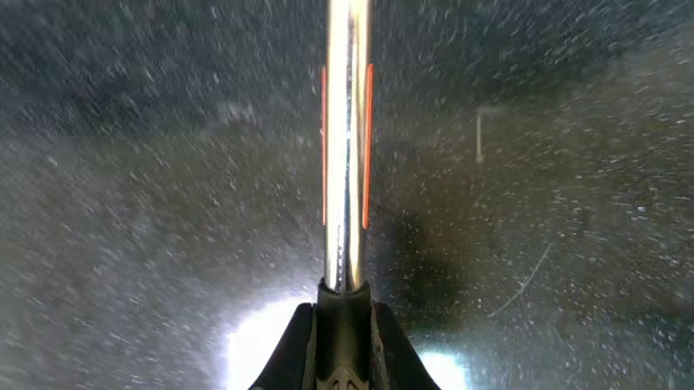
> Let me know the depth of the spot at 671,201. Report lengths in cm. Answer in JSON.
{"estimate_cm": 16.5}
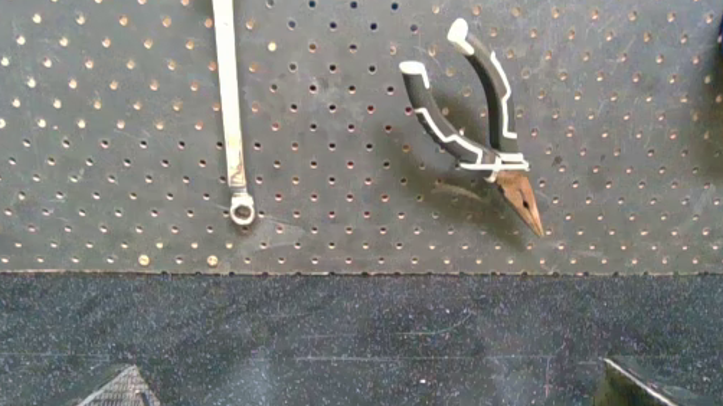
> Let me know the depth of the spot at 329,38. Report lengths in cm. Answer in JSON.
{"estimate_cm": 30.1}
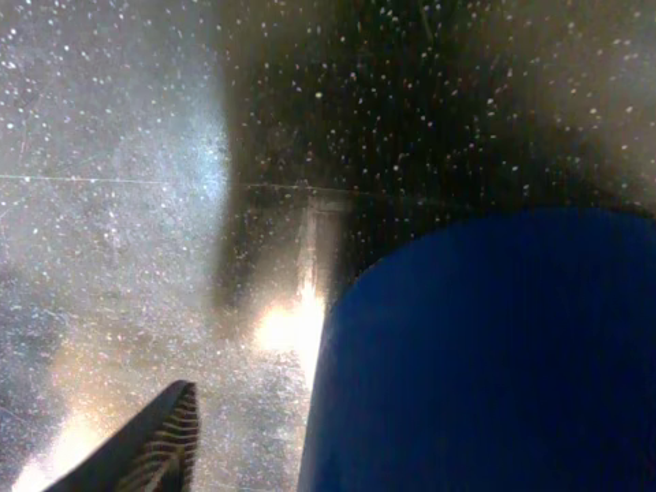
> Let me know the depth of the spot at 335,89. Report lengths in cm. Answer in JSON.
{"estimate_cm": 7.5}
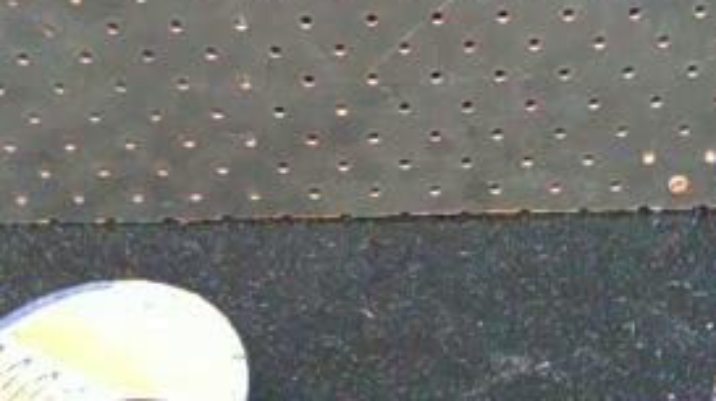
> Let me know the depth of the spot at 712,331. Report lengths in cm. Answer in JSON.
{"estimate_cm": 31.9}
